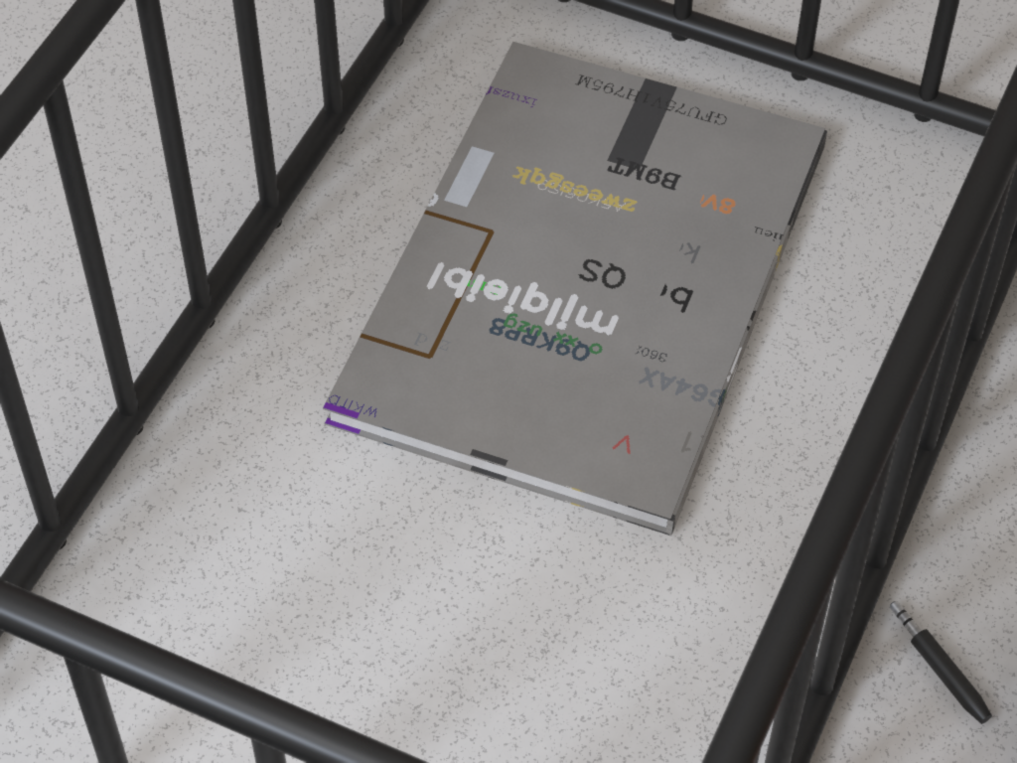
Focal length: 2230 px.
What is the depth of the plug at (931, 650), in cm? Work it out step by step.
Actual size ≈ 4.9 cm
Endpoints: (892, 602), (987, 720)
Size in the image = √((987 − 892)² + (720 − 602)²) = 151 px
Distance from the camera = focal length × actual size / size in the image = 2230 × 4.9 / 151 = 72.4 cm
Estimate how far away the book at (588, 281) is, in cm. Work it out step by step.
Actual size ≈ 12.6 cm
Endpoints: (422, 216), (746, 343)
Size in the image = √((746 − 422)² + (343 − 216)²) = 348 px
Distance from the camera = focal length × actual size / size in the image = 2230 × 12.6 / 348 = 80.7 cm
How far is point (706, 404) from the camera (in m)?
0.759
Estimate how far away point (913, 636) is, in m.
0.716
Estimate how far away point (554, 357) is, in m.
0.771
